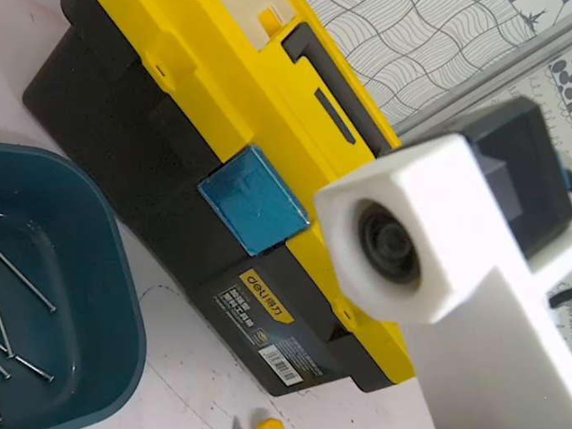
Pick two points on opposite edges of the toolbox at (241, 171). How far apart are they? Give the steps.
Physical size: about 21.5 cm
Edge pixels: (151, 248), (355, 76)
Size in the image = sqrt((355 - 151)^2 + (248 - 76)^2) = 267 px
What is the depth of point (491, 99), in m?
0.878
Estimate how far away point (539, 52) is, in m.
0.826
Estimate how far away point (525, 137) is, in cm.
11.6
